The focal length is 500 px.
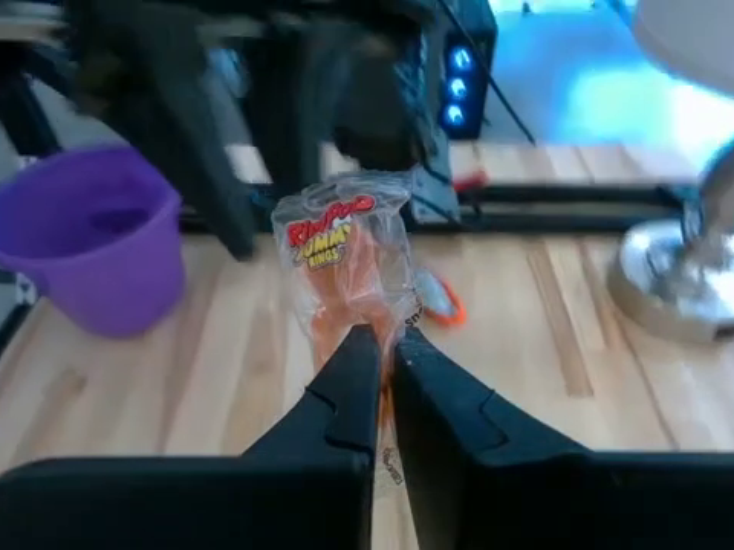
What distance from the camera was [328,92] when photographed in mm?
176

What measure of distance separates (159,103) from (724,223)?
45.5cm

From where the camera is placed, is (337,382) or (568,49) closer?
(337,382)

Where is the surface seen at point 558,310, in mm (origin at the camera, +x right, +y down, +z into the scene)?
(185, 35, 488)

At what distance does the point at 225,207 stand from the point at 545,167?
584 millimetres

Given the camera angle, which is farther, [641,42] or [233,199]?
[641,42]

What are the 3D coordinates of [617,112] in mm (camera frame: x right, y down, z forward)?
(1050, -686, 2122)

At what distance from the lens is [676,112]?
2.107 meters

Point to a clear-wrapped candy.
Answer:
(354, 262)

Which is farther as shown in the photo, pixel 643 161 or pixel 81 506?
pixel 643 161

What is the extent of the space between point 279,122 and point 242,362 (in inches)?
12.18

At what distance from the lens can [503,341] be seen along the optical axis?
463 mm

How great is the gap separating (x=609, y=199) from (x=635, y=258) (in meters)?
0.128

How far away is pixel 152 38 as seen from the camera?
134mm

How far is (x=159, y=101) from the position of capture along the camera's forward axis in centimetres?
14.1

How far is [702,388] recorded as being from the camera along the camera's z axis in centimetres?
42.8

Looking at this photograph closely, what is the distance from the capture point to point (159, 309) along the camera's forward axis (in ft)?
1.516

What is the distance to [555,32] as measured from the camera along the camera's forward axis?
2.768 m
